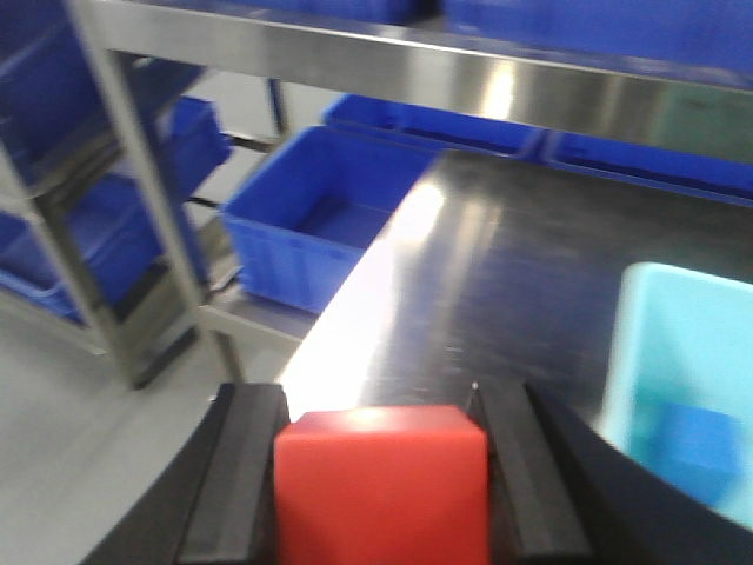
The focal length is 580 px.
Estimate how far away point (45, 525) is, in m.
1.101
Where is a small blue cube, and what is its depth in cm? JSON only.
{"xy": [697, 441], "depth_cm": 29.6}
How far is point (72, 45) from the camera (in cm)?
103.1
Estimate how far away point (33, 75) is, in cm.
97.2
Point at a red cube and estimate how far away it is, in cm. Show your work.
Location: (380, 485)
Endpoints: (275, 485), (487, 485)
Span in the image = 487 − 275 = 212 px
Physical span ≈ 3.3 cm
Distance = focal length × physical span / span in the image = 580 × 3.3 / 212 = 9.0 cm
